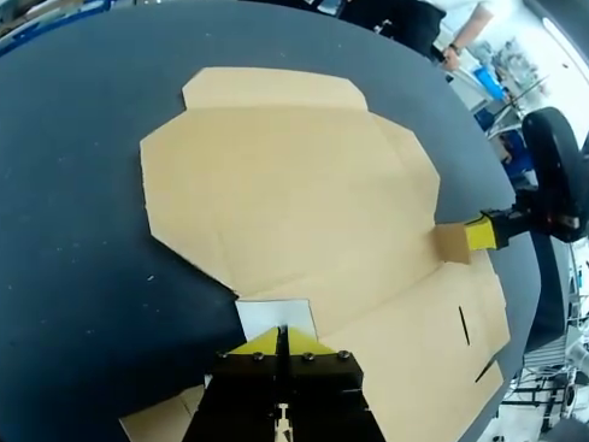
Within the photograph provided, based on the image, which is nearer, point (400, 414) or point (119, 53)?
point (400, 414)

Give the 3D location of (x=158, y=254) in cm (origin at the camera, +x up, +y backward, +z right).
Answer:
(-1.7, -12.3, -7.4)

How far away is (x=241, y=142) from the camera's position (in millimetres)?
172

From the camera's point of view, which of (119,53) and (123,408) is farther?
(119,53)

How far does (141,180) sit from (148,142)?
2.9cm

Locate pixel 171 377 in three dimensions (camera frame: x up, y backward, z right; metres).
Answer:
(-0.080, -0.101, -0.063)

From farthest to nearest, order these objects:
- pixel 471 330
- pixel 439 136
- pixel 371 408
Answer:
pixel 439 136
pixel 471 330
pixel 371 408

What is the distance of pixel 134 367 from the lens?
9.5 centimetres

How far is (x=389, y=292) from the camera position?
17.3 centimetres

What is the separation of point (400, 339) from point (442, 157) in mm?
249

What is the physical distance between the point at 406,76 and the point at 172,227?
0.45 meters

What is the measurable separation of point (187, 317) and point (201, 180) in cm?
8.3

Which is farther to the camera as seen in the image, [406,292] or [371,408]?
[406,292]

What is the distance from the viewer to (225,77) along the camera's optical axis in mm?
192

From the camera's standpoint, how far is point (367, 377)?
14.1 cm

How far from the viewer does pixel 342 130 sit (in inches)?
8.63

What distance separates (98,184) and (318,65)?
260 mm

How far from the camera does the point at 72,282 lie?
0.10 metres

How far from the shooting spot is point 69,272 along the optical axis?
0.10 m

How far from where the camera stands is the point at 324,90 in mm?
234

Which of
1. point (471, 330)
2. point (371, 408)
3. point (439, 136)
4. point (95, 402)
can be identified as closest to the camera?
point (95, 402)

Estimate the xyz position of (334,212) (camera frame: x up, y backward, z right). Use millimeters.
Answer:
(6, -179, 28)

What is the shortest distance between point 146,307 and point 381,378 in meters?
0.16
